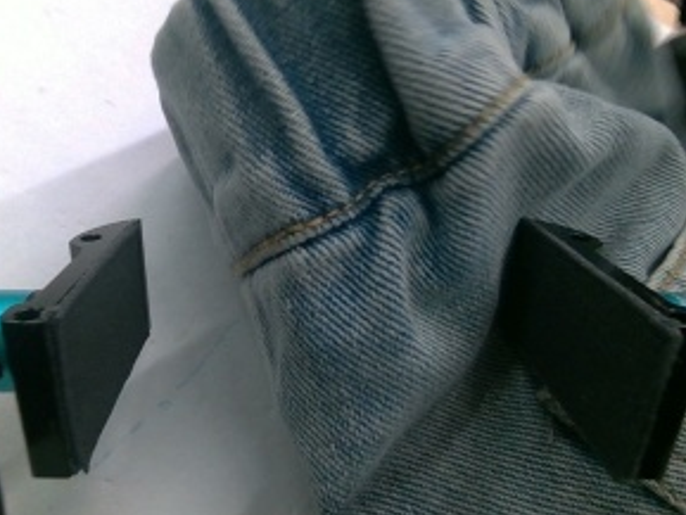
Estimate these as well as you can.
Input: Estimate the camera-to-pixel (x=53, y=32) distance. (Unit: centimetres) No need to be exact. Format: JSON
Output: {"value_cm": 14}
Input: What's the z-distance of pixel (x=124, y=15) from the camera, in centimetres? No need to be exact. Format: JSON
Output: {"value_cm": 16}
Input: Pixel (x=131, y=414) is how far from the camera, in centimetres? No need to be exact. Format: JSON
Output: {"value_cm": 10}
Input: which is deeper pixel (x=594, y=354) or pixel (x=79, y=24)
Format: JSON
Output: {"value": "pixel (x=79, y=24)"}
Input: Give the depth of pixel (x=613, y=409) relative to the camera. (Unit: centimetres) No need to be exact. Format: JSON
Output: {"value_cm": 8}
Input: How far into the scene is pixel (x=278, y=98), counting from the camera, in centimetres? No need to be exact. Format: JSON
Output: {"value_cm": 8}
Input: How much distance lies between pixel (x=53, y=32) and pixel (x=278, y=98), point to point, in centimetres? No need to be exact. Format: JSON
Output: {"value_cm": 11}
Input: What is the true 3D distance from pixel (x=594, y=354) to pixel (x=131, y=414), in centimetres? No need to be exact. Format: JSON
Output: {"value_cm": 8}
